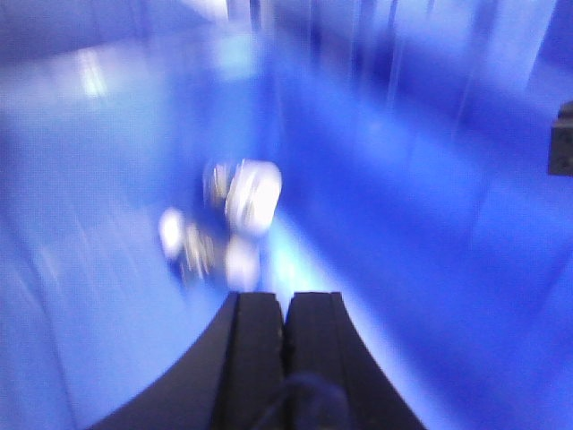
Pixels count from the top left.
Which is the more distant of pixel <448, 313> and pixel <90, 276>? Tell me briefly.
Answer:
Pixel <90, 276> is farther.
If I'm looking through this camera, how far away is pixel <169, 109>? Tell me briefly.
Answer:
It's 41.5 cm away.
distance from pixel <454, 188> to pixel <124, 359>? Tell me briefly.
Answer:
Roughly 28.0 cm in a straight line.
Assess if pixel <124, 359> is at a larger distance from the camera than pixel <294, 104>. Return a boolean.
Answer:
False
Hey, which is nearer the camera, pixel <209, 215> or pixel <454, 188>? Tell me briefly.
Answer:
Pixel <454, 188> sits closer.
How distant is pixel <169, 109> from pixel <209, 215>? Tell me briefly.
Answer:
10.6 cm or so.
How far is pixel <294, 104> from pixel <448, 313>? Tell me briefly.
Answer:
The distance is about 23.9 cm.
